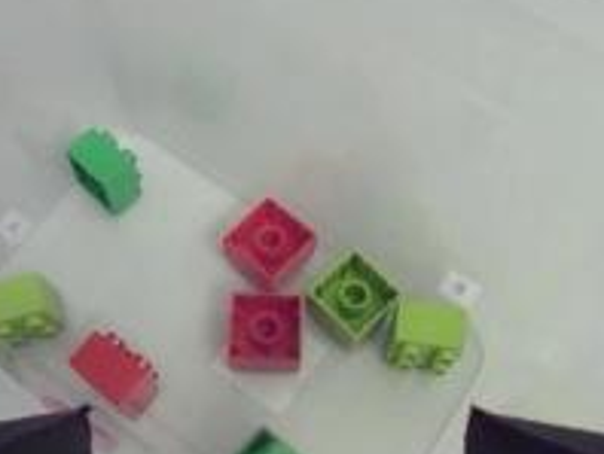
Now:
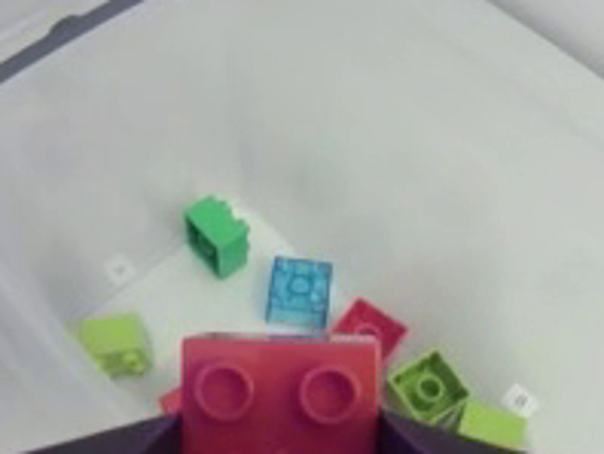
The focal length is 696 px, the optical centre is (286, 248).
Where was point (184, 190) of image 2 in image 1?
[62, 129]
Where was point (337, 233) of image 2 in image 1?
[233, 143]
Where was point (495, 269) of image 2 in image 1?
[403, 154]
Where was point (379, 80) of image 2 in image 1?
out of view
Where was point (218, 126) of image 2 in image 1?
[85, 54]
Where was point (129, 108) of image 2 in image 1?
out of view
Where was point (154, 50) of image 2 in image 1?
out of view
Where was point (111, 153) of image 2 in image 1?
out of view
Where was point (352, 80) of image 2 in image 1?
out of view
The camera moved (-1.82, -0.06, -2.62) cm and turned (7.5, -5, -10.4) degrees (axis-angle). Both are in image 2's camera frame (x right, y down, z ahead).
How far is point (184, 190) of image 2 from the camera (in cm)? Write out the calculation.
Same point in image 1: (62, 129)
Lens distortion: too large to triangulate
Depth ~ 37.0 cm
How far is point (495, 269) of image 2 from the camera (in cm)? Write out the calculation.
Same point in image 1: (403, 154)
Lens distortion: too large to triangulate
Depth ~ 28.4 cm
